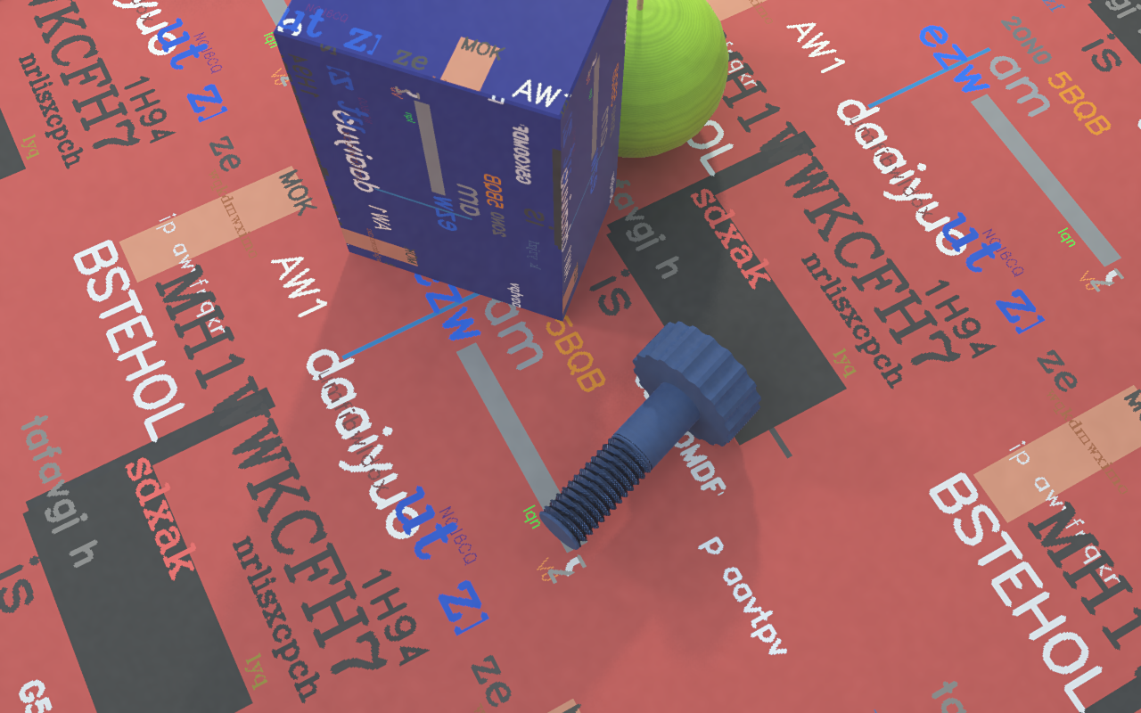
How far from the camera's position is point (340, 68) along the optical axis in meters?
0.38

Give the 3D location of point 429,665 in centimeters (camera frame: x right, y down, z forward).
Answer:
(-5.2, 11.3, 44.1)

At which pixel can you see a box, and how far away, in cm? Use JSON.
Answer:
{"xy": [465, 134], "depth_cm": 39.1}

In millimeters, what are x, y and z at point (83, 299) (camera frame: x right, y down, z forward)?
(-202, -24, 500)

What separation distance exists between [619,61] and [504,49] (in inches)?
2.74

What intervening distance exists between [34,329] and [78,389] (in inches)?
1.36

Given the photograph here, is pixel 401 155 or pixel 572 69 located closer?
pixel 572 69

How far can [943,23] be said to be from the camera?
557mm

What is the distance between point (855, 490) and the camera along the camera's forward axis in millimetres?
467

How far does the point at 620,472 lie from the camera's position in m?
0.44

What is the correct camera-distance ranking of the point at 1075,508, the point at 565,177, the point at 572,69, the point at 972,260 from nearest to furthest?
the point at 572,69
the point at 565,177
the point at 1075,508
the point at 972,260

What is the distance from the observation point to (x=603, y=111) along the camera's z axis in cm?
43.2

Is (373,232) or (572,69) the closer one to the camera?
(572,69)

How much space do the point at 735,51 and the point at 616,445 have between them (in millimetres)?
211

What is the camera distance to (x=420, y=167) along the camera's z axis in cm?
42.1

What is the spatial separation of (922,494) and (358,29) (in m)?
0.27

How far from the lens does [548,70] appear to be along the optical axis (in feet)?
1.22

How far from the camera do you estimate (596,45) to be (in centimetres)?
38.1
